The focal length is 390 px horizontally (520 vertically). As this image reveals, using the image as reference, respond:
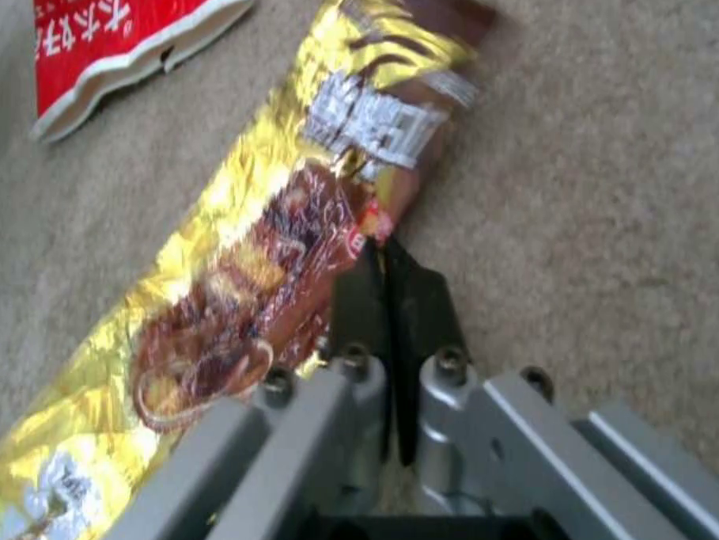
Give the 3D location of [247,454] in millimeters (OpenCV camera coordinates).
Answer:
(-22, 27, 75)

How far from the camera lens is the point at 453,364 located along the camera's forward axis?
91mm

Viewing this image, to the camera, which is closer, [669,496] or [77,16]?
[669,496]

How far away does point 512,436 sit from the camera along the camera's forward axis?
7.3 centimetres

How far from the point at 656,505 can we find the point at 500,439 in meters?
0.025

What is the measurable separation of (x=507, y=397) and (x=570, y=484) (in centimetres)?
1.6

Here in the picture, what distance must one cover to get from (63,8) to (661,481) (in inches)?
14.89

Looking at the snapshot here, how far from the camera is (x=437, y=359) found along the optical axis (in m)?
0.093

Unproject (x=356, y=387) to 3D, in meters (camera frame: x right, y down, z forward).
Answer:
(-0.001, 0.020, 0.089)

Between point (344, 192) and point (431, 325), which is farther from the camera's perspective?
point (344, 192)

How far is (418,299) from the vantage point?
4.46 inches

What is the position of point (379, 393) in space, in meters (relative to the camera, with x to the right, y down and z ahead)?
(0.004, 0.021, 0.089)

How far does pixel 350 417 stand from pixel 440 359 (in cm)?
2.5

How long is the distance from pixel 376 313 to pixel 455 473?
1.43 inches

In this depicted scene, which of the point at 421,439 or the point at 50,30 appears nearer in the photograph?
the point at 421,439

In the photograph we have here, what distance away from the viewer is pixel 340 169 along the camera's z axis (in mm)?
151

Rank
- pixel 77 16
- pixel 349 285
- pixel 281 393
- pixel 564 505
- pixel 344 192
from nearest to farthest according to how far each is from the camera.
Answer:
pixel 564 505 < pixel 281 393 < pixel 349 285 < pixel 344 192 < pixel 77 16

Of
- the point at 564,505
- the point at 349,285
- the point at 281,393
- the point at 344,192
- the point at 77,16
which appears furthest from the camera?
the point at 77,16

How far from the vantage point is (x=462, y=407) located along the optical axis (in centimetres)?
8.7

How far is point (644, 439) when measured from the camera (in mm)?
70

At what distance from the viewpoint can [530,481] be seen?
2.76 inches

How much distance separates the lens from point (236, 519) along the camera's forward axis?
5.7cm
